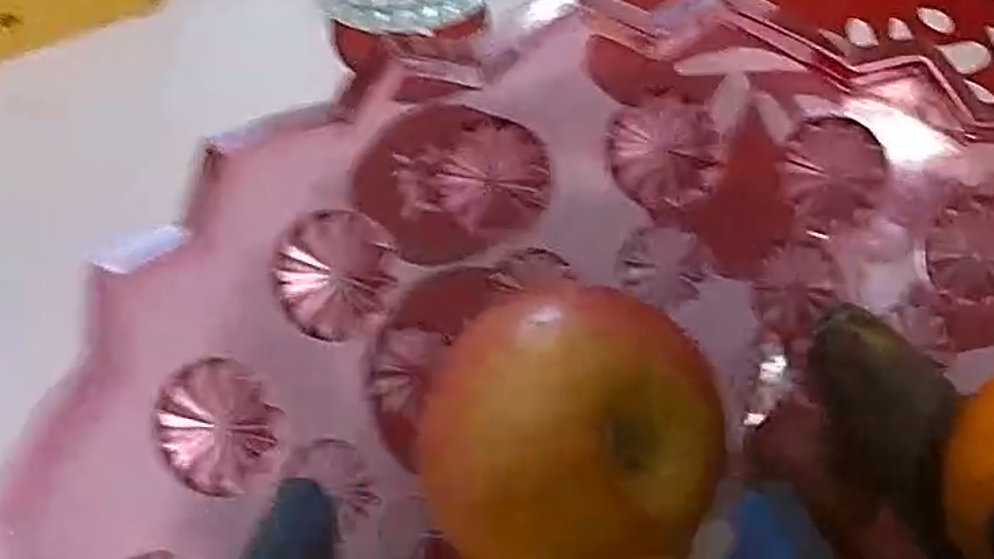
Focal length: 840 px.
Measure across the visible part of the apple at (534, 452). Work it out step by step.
Real size ≈ 6.1 cm
Edge pixels: (427, 500), (712, 375)
Apparent size = √((712 − 427)² + (500 − 375)²) = 311 px
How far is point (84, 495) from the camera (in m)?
0.143
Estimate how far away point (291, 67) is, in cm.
27.2
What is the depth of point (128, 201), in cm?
24.7
